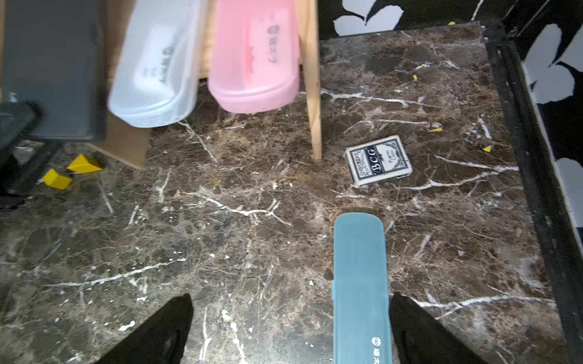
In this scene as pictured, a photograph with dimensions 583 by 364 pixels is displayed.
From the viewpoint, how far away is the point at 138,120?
0.18 metres

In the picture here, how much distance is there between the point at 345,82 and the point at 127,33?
35.7 cm

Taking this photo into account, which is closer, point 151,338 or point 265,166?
point 151,338

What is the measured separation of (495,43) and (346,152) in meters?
0.38

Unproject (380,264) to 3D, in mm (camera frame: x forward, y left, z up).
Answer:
(301, -130, -114)

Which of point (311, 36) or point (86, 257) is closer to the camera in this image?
point (311, 36)

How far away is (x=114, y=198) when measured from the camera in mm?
430

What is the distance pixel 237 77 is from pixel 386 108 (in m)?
0.32

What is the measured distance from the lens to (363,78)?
0.42 m

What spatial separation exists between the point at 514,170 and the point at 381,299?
0.929ft

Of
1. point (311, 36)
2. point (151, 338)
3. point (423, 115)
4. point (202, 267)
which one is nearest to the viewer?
point (151, 338)

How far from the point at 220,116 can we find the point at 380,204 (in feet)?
1.20

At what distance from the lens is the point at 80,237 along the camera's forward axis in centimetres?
41.3

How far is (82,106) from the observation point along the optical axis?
190 mm

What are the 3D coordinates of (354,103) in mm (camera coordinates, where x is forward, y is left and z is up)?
(410, -123, 143)

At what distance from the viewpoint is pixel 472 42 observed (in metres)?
0.41

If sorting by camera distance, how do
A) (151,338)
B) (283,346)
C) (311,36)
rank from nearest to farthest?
1. (151,338)
2. (311,36)
3. (283,346)

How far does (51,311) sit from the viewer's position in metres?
0.37

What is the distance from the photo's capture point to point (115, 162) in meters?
0.46

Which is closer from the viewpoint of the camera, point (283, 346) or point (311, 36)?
point (311, 36)

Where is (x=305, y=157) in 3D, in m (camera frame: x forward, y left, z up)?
(0.390, -0.027, 0.042)

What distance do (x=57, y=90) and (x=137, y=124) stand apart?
0.09 meters

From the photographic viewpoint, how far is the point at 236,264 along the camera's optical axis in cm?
34.7
